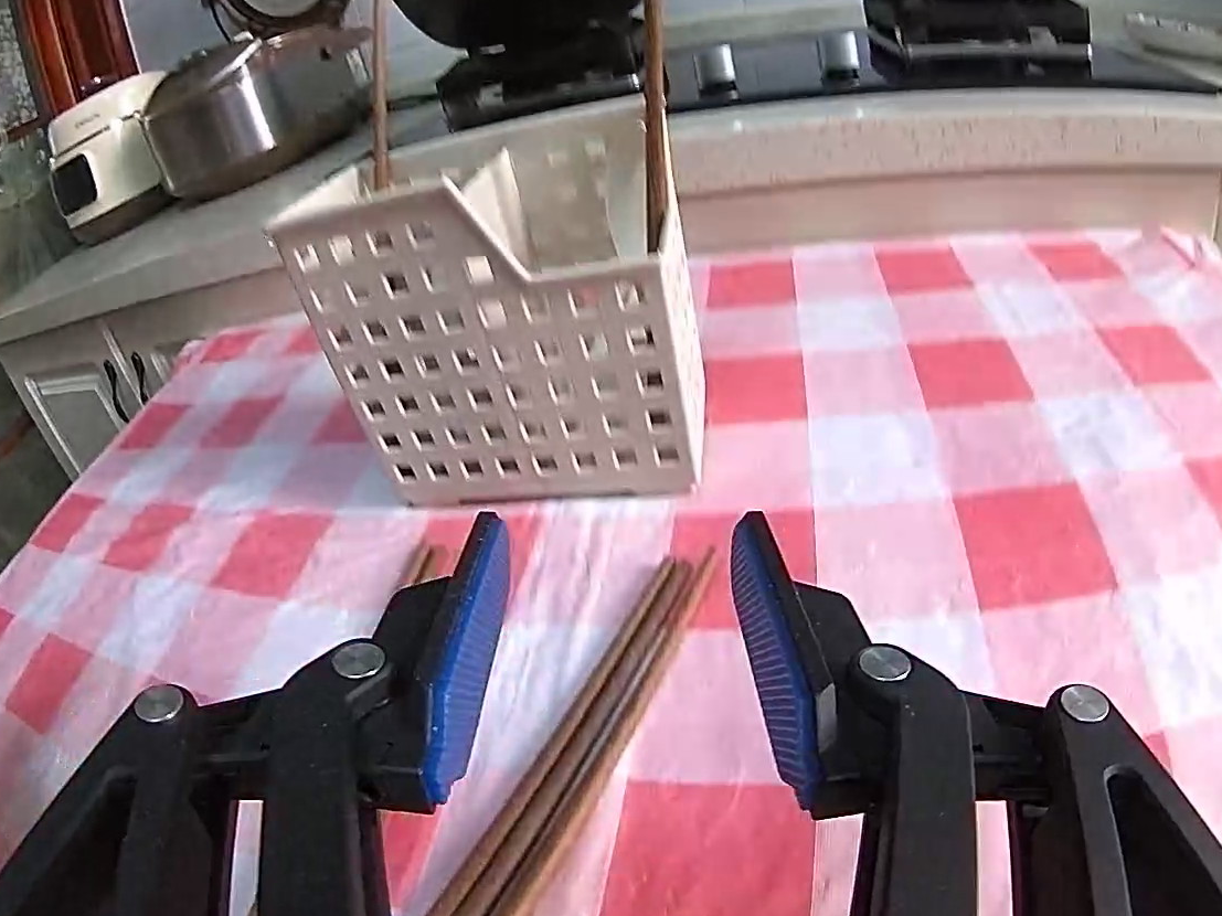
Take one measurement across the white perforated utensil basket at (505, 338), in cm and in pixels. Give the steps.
Actual size ≈ 16.5 cm
Edge pixels: (455, 137), (529, 497)
Size in the image = √((529 − 455)² + (497 − 137)²) = 368 px
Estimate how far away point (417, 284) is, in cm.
24.0
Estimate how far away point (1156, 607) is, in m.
0.17
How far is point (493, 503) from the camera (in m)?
0.30
